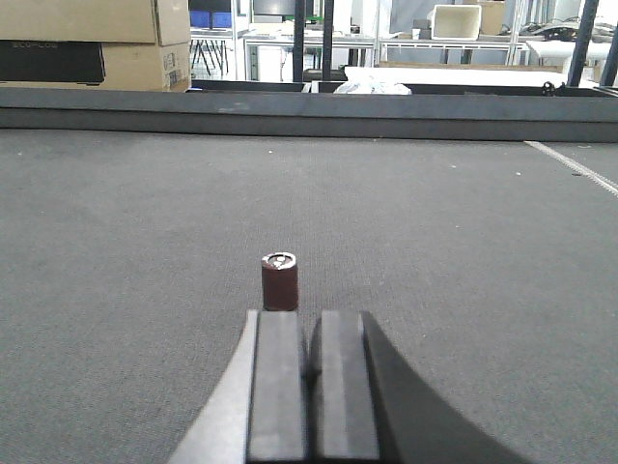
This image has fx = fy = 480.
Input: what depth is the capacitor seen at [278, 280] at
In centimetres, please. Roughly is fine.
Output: 38 centimetres.
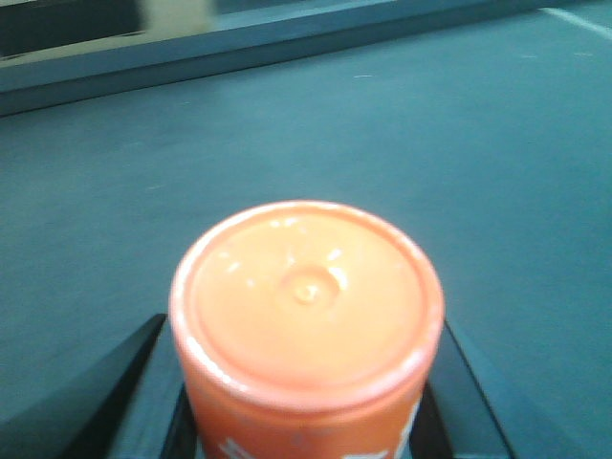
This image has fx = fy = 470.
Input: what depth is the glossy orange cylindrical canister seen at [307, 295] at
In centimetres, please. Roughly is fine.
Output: 9 centimetres.
